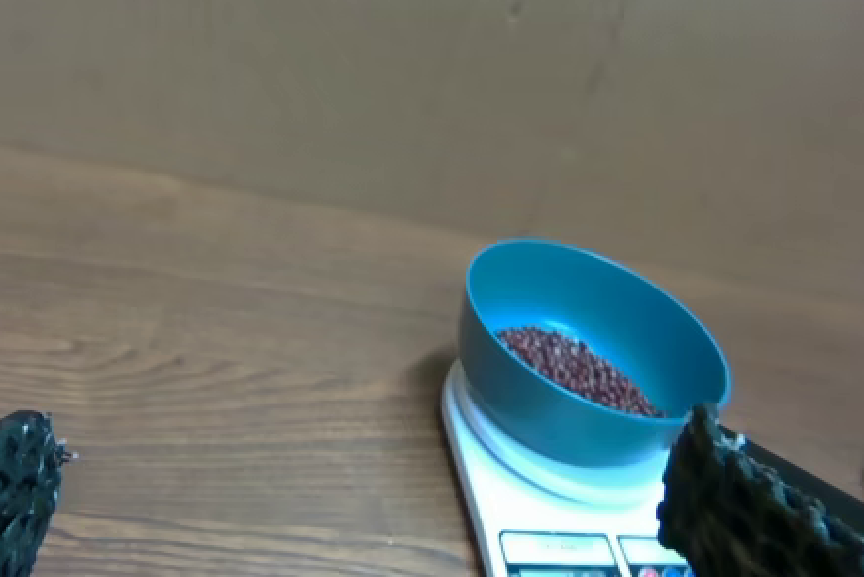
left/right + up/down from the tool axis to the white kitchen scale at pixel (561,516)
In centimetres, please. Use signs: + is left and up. -10.7, -23.5
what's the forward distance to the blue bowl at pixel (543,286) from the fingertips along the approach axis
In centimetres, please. 33.4
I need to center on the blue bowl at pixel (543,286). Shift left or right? right
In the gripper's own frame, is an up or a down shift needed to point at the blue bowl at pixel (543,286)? down
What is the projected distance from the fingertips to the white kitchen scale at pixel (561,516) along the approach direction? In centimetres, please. 18.0
